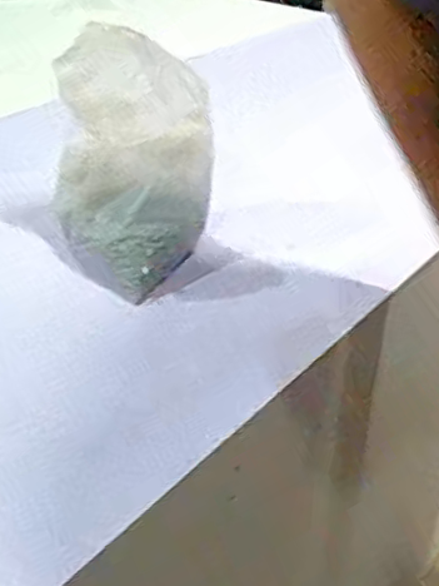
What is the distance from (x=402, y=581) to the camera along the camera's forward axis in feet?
3.220

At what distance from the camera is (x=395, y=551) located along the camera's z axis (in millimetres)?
999

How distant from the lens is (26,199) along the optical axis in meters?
0.610

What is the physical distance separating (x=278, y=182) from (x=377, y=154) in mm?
110

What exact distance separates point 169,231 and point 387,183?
0.914ft

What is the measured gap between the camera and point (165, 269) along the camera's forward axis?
58.1 centimetres

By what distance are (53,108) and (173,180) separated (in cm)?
11.5

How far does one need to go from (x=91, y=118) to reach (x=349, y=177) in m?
0.283

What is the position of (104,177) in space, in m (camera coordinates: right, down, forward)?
(-0.093, -0.095, 0.582)

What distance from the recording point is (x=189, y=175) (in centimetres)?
58.6

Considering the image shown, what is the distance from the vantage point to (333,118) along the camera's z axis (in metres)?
0.699

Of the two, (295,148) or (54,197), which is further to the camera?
(295,148)

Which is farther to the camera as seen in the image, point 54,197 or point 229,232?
point 229,232

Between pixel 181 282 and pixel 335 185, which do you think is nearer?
pixel 181 282

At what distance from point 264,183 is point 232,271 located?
0.155 m

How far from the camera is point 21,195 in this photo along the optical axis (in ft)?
1.995

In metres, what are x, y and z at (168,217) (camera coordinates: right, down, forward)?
(-0.041, -0.062, 0.577)

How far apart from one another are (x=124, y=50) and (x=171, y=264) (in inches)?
6.93

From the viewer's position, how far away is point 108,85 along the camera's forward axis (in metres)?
0.576

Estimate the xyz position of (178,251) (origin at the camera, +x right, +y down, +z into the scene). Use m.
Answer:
(-0.033, -0.035, 0.580)

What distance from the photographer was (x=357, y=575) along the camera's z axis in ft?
3.219
